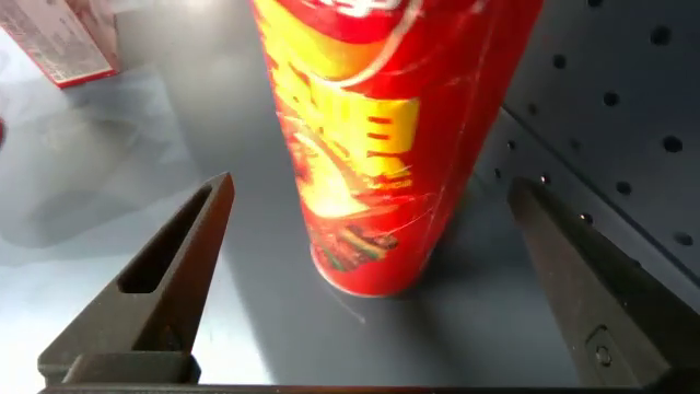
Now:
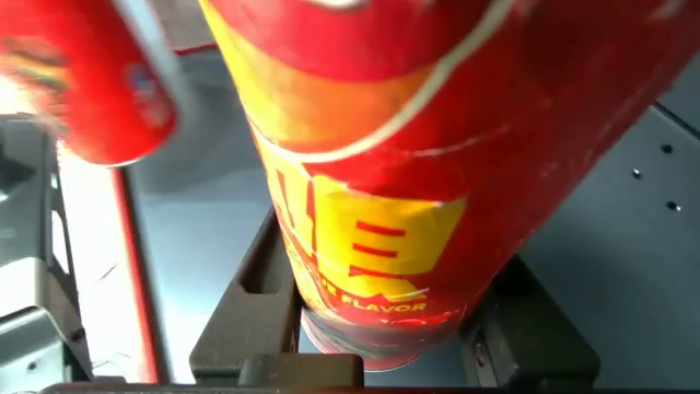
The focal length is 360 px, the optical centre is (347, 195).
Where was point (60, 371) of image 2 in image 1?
out of view
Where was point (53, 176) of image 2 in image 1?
out of view
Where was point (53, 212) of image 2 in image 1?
out of view
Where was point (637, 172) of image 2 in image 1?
hidden
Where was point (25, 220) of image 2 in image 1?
out of view
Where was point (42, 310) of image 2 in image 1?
out of view
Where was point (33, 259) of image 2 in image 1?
out of view
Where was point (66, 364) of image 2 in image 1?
out of view
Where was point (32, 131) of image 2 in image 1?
out of view
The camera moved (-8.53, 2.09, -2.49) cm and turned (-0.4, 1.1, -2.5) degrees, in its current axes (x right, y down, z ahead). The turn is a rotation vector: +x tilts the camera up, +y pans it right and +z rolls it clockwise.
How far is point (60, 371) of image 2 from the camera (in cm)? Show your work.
Match in image 1: out of view, so can't triangulate
Estimated depth ≈ 30.8 cm
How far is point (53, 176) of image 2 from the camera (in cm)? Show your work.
Match in image 1: out of view, so can't triangulate
Estimated depth ≈ 39.2 cm
